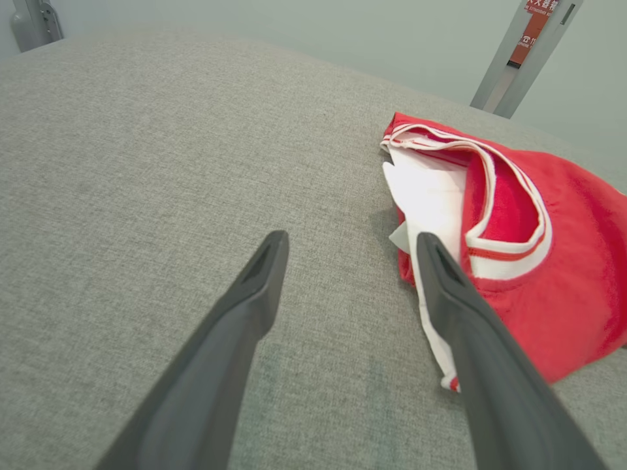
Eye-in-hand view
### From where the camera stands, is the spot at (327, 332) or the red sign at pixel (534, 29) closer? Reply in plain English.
The spot at (327, 332) is in front.

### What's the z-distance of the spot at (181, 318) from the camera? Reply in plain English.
About 0.150 m.

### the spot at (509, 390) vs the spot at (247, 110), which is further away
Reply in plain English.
The spot at (247, 110) is the farther one.

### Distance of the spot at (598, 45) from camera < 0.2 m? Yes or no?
No

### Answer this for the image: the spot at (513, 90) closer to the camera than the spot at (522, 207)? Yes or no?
No

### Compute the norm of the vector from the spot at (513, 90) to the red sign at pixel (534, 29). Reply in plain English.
Close to 0.115 m.

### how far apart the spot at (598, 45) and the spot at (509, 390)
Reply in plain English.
Around 0.777 m.

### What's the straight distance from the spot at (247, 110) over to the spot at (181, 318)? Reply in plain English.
Straight line: 0.180 m.

